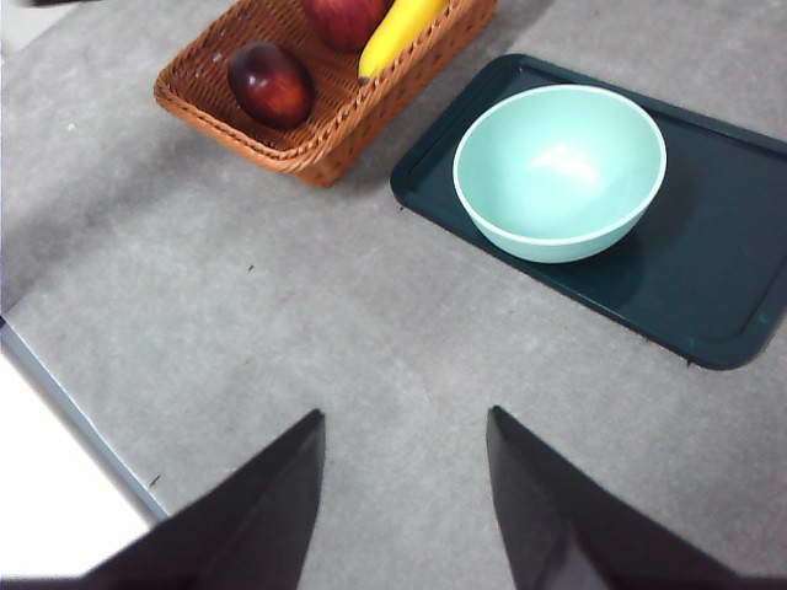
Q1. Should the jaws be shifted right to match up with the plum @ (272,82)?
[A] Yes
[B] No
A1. [B] No

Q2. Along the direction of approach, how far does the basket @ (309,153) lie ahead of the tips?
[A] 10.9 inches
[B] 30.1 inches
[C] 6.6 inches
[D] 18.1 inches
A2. [A] 10.9 inches

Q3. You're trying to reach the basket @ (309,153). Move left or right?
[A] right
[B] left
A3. [B] left

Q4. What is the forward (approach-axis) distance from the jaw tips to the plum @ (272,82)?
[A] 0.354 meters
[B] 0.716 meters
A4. [A] 0.354 meters

